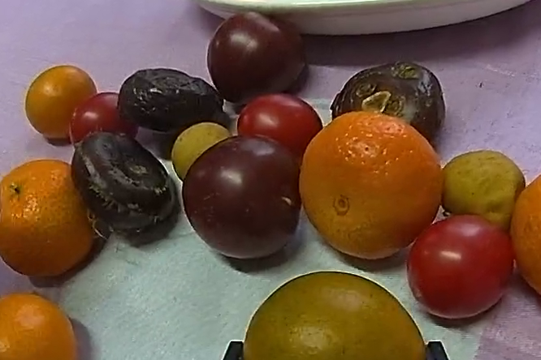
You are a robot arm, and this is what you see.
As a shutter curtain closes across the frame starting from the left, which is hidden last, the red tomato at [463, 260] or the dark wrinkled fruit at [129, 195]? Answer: the red tomato
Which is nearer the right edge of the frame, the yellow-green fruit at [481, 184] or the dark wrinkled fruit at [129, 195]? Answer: the yellow-green fruit
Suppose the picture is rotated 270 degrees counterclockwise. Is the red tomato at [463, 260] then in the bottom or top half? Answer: bottom
